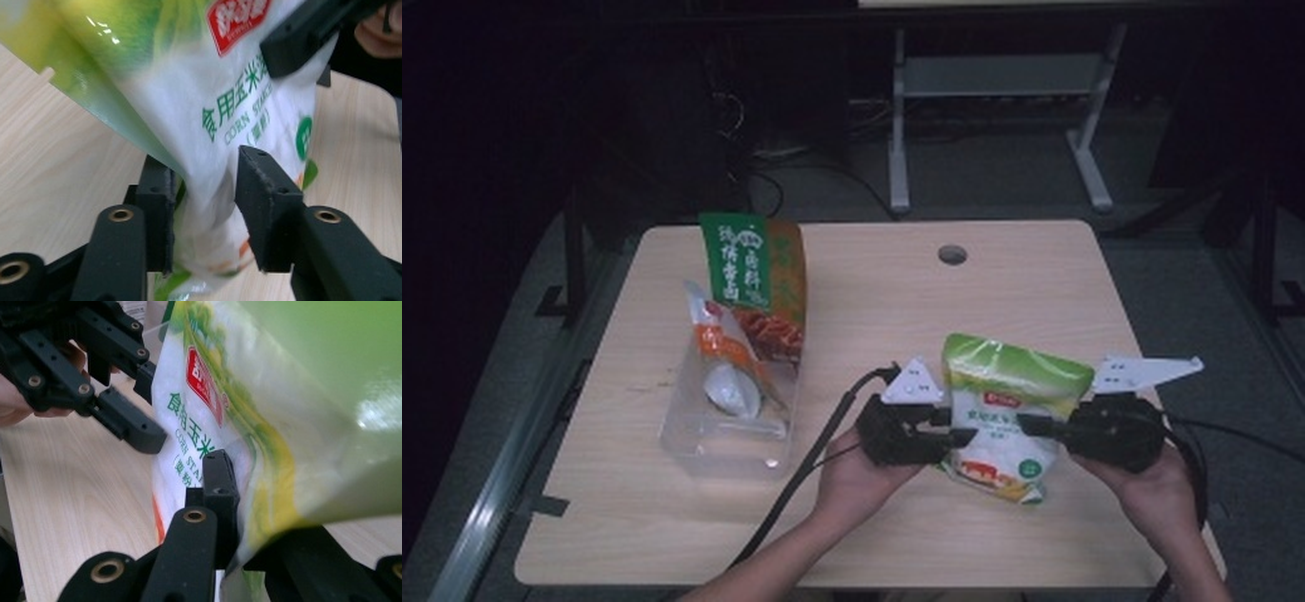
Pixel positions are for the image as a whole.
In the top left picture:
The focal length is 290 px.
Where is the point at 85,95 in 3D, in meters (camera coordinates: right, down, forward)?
(-0.035, -0.016, 0.083)

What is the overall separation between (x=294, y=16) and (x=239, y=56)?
0.031 meters

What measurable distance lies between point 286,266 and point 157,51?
0.071 meters

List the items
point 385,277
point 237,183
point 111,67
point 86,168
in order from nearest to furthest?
1. point 385,277
2. point 111,67
3. point 237,183
4. point 86,168

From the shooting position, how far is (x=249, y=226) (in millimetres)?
89

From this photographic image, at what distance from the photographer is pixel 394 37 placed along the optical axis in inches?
7.19

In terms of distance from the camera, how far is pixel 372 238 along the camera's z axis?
0.679 feet

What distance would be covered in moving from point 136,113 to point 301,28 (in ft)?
0.267

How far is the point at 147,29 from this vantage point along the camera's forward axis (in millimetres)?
82

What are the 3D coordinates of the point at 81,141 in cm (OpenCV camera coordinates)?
(-9.2, -0.7, 21.3)

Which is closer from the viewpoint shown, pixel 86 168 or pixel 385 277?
pixel 385 277

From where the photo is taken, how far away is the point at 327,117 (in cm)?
28.4

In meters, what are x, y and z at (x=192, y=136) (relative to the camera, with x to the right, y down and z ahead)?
(-0.003, -0.004, 0.084)

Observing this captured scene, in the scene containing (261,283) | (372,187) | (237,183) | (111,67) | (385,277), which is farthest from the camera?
(372,187)

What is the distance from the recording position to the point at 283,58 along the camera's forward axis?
12.2 cm

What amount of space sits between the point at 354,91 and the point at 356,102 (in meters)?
0.020

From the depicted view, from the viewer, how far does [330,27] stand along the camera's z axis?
4.75 inches

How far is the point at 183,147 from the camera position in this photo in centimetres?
8.1

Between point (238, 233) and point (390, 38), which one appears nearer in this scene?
point (238, 233)

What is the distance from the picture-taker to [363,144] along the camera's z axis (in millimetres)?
269

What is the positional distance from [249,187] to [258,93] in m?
0.052

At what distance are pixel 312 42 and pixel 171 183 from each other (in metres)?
0.087

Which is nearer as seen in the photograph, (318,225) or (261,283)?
(318,225)
